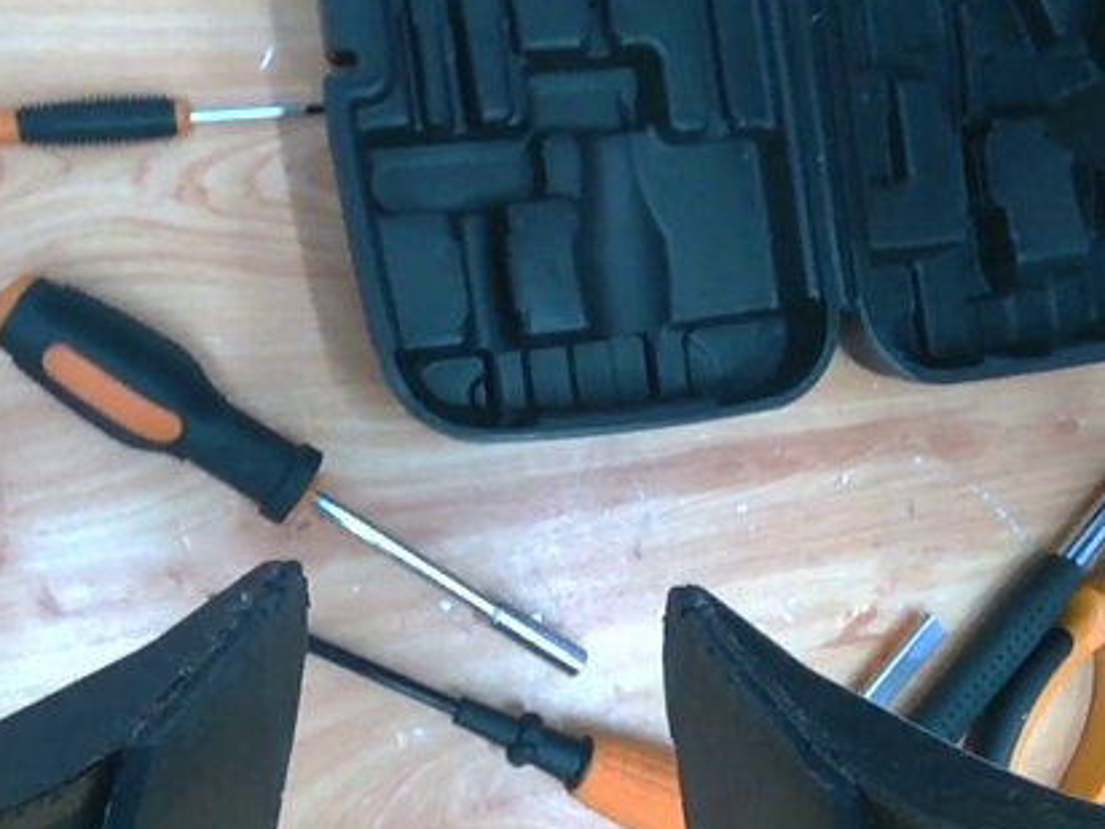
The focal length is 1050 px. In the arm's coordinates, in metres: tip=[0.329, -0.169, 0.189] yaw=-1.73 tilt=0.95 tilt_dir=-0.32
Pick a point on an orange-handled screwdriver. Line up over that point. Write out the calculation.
Orange-handled screwdriver: pixel (618, 776)
Where the gripper would land: (358, 556)
Offset right in the image ~ 0.079 m
Offset up in the image ~ -0.064 m
Image right, in the arm's axes = (cos(yaw), sin(yaw)) = (cos(-1.73), sin(-1.73)) = (-0.159, -0.987)
Image up, in the arm's axes = (-sin(yaw), cos(yaw)) = (0.987, -0.159)
Move = offset right * image right + offset up * image up = 0.079 * (-0.159, -0.987) + (-0.064) * (0.987, -0.159) = (-0.076, -0.068) m
Goal = tip + move = (0.329, -0.169) + (-0.076, -0.068) = (0.253, -0.237) m
Length of the move = sqrt((-0.076)**2 + (-0.068)**2) = 0.102 m
Already lined up (within 0.02 m)? 0.102 >= 0.02, so no
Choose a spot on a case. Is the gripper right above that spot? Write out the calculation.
Case: pixel (591, 164)
Where the gripper would land: (358, 556)
Offset right in the image ~ 0.064 m
Offset up in the image ~ 0.120 m
Image right, in the arm's axes = (cos(yaw), sin(yaw)) = (cos(-1.73), sin(-1.73)) = (-0.159, -0.987)
Image up, in the arm's axes = (-sin(yaw), cos(yaw)) = (0.987, -0.159)
Move = offset right * image right + offset up * image up = 0.064 * (-0.159, -0.987) + 0.120 * (0.987, -0.159) = (0.108, -0.082) m
Goal = tip + move = (0.329, -0.169) + (0.108, -0.082) = (0.437, -0.251) m
Length of the move = sqrt(0.108**2 + (-0.082)**2) = 0.136 m
Lined up (within 0.02 m)? 0.136 >= 0.02, so no
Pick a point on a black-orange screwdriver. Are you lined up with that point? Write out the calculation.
Black-orange screwdriver: pixel (162, 403)
Where the gripper would land: (358, 556)
Offset right in the image ~ -0.057 m
Offset up in the image ~ 0.040 m
Image right, in the arm's axes = (cos(yaw), sin(yaw)) = (cos(-1.73), sin(-1.73)) = (-0.159, -0.987)
Image up, in the arm's axes = (-sin(yaw), cos(yaw)) = (0.987, -0.159)
Move = offset right * image right + offset up * image up = -0.057 * (-0.159, -0.987) + 0.040 * (0.987, -0.159) = (0.049, 0.050) m
Goal = tip + move = (0.329, -0.169) + (0.049, 0.050) = (0.378, -0.119) m
Length of the move = sqrt(0.049**2 + 0.050**2) = 0.070 m
Lined up (within 0.02 m)? 0.070 >= 0.02, so no
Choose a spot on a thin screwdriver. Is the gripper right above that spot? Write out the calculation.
Thin screwdriver: pixel (17, 122)
Where the gripper would land: (358, 556)
Offset right in the image ~ -0.100 m
Offset up in the image ~ 0.119 m
Image right, in the arm's axes = (cos(yaw), sin(yaw)) = (cos(-1.73), sin(-1.73)) = (-0.159, -0.987)
Image up, in the arm's axes = (-sin(yaw), cos(yaw)) = (0.987, -0.159)
Move = offset right * image right + offset up * image up = -0.100 * (-0.159, -0.987) + 0.119 * (0.987, -0.159) = (0.133, 0.080) m
Goal = tip + move = (0.329, -0.169) + (0.133, 0.080) = (0.462, -0.089) m
Length of the move = sqrt(0.133**2 + 0.080**2) = 0.155 m
Lined up (within 0.02 m)? 0.155 >= 0.02, so no
